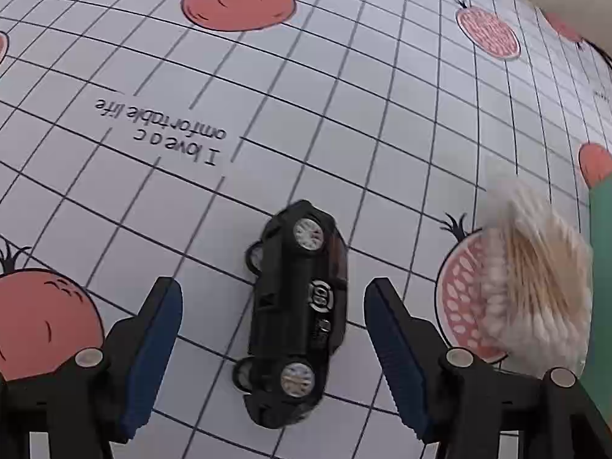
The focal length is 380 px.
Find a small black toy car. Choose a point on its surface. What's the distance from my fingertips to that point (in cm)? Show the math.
Where the fingertips would meet: pixel (269, 287), depth ≈ 13.1 cm
Small black toy car: pixel (297, 261), depth ≈ 10.6 cm
Forward = object depth - fingertip depth = 10.6 - 13.1 = -2.5 cm
Right of the fingertips ≈ 0.8 cm
Down from the fingertips ≈ -1.4 cm
Distance = sqrt(forward^2 + right^2 + down^2) = sqrt((-2.5)^2 + 0.8^2 + (-1.4)^2) = 3.0 cm
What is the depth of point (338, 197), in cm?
16.1
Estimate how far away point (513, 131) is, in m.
0.200
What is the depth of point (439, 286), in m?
0.148
